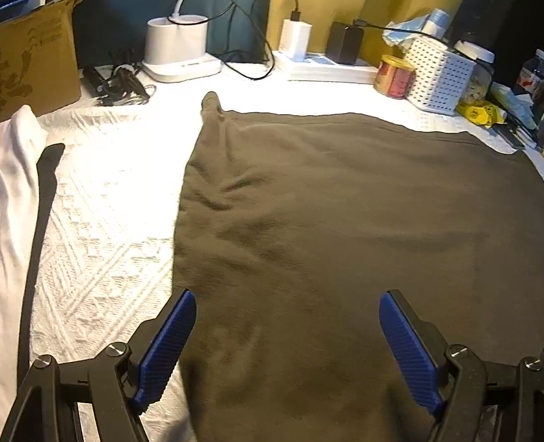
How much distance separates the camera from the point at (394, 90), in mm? 385 mm.
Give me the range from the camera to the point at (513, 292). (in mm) 169 mm.
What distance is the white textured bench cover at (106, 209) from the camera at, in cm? 17.1 cm.
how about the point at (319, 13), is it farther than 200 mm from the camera Yes.
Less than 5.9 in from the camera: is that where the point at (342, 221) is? No.
